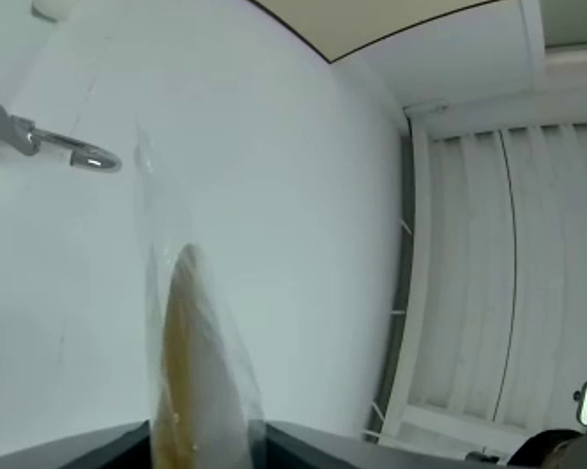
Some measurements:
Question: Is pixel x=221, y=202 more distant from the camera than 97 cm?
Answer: nope

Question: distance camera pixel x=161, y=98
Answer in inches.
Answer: Approximately 21.2 in.

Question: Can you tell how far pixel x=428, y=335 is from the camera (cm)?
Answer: The depth is 157.2 cm.

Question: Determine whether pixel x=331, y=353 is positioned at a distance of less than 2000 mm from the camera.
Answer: yep

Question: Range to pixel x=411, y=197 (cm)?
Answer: 190.5 cm or so.

